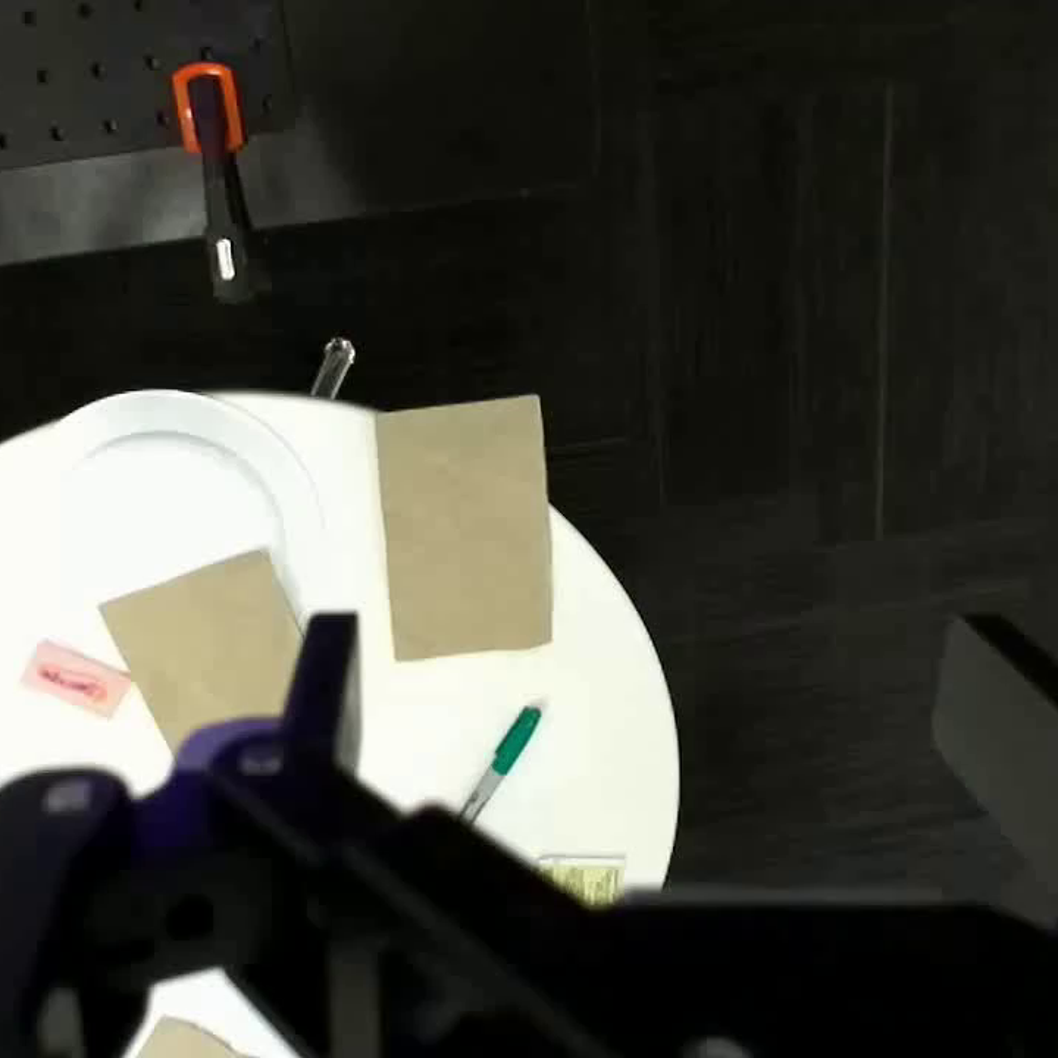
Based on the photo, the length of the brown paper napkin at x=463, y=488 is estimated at 16.0 centimetres.
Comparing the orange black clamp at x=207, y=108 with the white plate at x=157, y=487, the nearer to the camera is the orange black clamp.
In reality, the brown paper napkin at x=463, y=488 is 10.3 centimetres wide.
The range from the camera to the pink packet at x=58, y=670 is 66.5 centimetres.
